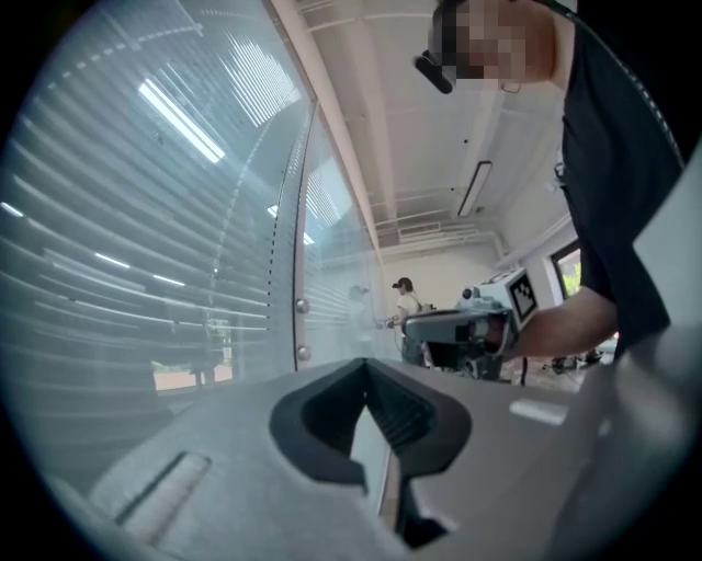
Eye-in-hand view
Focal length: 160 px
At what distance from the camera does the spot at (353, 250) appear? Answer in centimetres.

108.5 cm

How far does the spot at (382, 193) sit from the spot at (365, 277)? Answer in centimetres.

228.9 cm

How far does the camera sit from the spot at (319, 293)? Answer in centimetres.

47.6 cm

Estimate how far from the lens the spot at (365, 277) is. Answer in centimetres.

135.1 cm

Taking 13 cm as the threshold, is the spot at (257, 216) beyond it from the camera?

yes

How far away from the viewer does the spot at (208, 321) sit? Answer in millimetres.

166 mm

